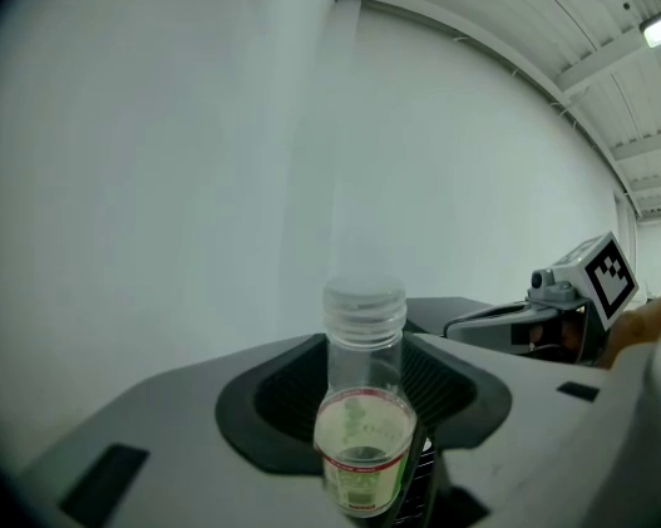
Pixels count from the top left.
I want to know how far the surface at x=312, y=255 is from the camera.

It's 22.6 in away.

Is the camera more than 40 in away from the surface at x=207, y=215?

No.

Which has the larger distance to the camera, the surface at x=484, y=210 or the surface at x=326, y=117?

The more distant is the surface at x=484, y=210.

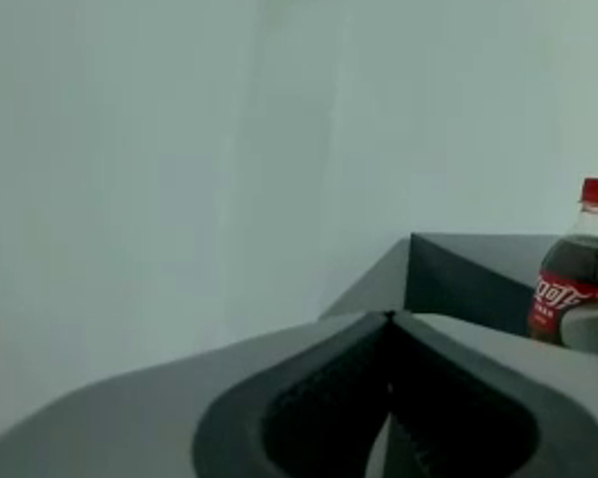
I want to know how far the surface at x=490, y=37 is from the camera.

It's 21.3 in away.

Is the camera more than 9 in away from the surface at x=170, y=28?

Yes.

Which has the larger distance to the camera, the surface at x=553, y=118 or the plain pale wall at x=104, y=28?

The more distant is the surface at x=553, y=118.

